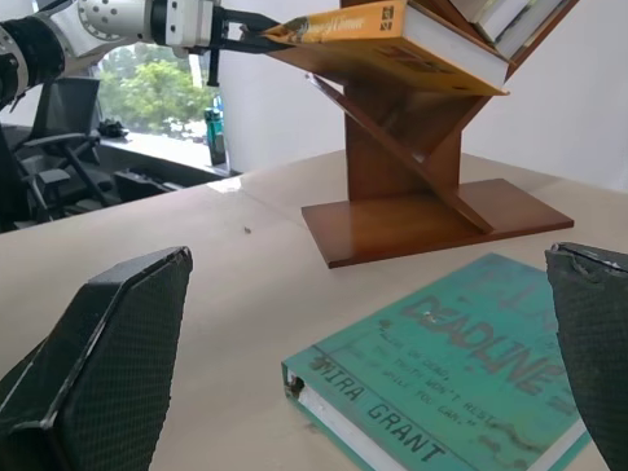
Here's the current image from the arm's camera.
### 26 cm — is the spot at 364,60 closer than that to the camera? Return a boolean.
false

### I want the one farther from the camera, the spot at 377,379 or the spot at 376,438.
the spot at 377,379

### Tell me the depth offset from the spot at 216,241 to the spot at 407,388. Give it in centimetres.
-29.7 cm

